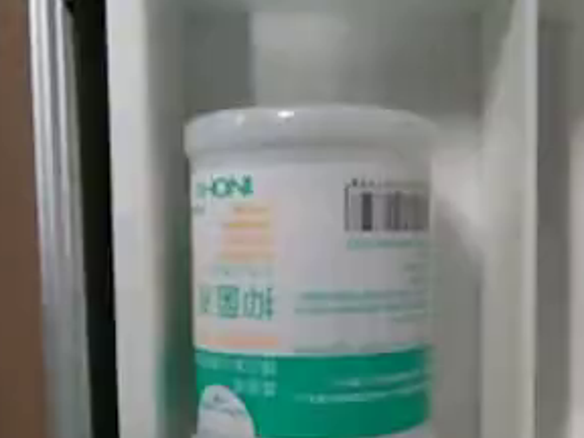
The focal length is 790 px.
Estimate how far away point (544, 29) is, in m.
0.165
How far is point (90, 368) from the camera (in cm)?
13.2
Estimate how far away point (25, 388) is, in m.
0.244
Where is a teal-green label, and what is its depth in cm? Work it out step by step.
Position in the image: (266, 396)
Opposite edges: (197, 396), (429, 393)
Span in pixels = √((429 − 197)² + (396 − 393)²) = 232 px
Real span ≈ 3.9 cm
Distance from the camera = focal length × real span ÷ span in pixels = 790 × 3.9 ÷ 232 = 13.3 cm
